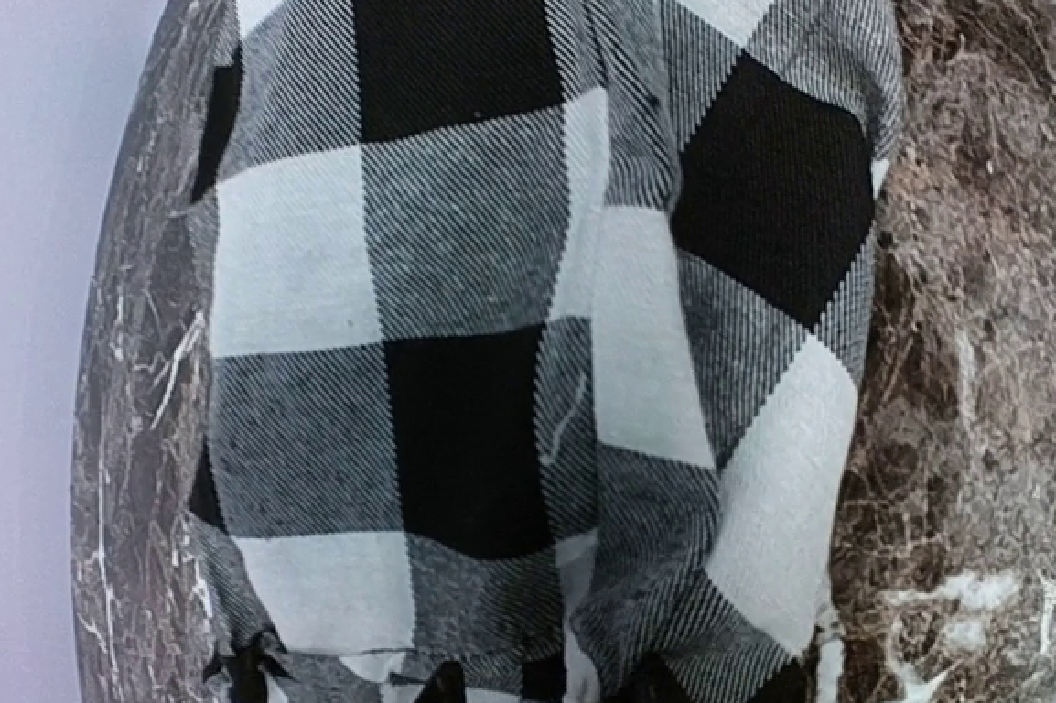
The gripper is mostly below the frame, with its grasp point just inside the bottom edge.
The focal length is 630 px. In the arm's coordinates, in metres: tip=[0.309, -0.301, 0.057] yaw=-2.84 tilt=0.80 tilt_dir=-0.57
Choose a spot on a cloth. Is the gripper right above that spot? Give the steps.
Cloth: pixel (513, 275)
Going straight down, the gripper lands at: (586, 664)
Gap right in the picture ≈ -0.008 m
Gap up in the picture ≈ 0.069 m
Picture right, in the arm's axes = (cos(yaw), sin(yaw)) = (cos(-2.84), sin(-2.84)) = (-0.955, -0.297)
Picture up, in the arm's axes = (-sin(yaw), cos(yaw)) = (0.297, -0.955)
Move = gap right × picture right + gap up × picture up = -0.008 × (-0.955, -0.297) + 0.069 × (0.297, -0.955) = (0.028, -0.064) m
Target = tip + move = (0.309, -0.301) + (0.028, -0.064) = (0.337, -0.365) m
Length of the move = √(0.028² + (-0.064)²) = 0.070 m
Lined up (within 0.02 m)? 0.070 ≥ 0.02, so no
